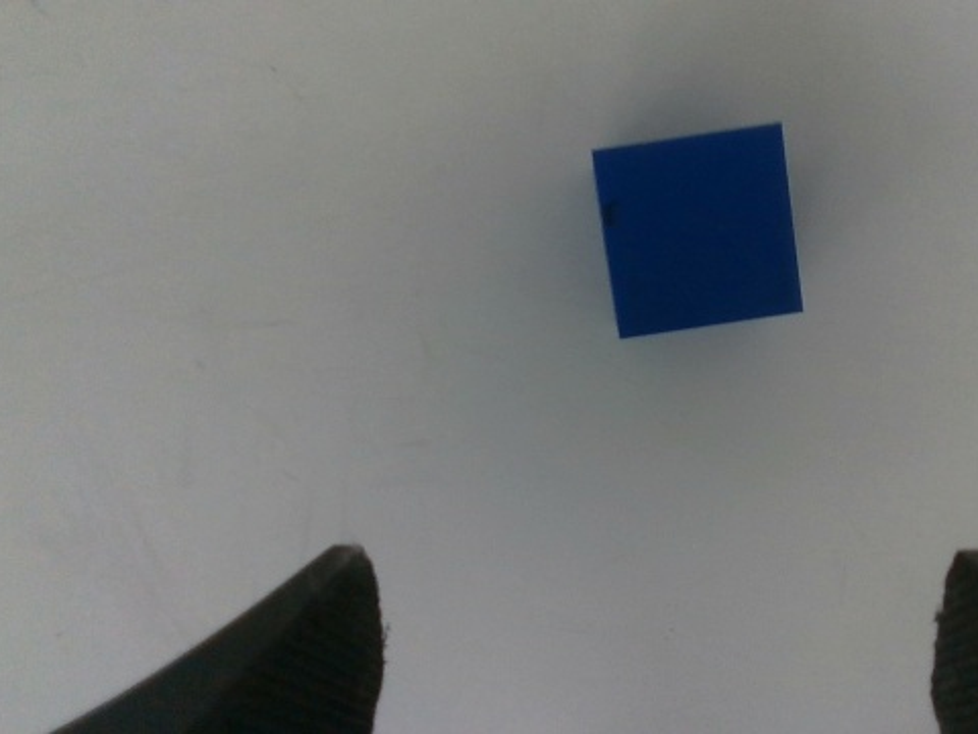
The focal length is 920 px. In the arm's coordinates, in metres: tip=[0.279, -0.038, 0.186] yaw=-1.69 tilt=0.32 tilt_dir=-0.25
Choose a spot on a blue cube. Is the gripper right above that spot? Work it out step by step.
Blue cube: at (697, 227)
Spot straight below the gripper: (605, 451)
Offset right in the image: about 0.022 m
Offset up in the image: about 0.064 m
Image right, in the arm's axes = (cos(yaw), sin(yaw)) = (cos(-1.69), sin(-1.69)) = (-0.119, -0.993)
Image up, in the arm's axes = (-sin(yaw), cos(yaw)) = (0.993, -0.119)
Move = offset right * image right + offset up * image up = 0.022 * (-0.119, -0.993) + 0.064 * (0.993, -0.119) = (0.061, -0.029) m
Goal = tip + move = (0.279, -0.038) + (0.061, -0.029) = (0.340, -0.067) m
Distance to move = sqrt(0.061^2 + (-0.029)^2) = 0.068 m
Lined up (within 0.02 m)? 0.068 >= 0.02, so no
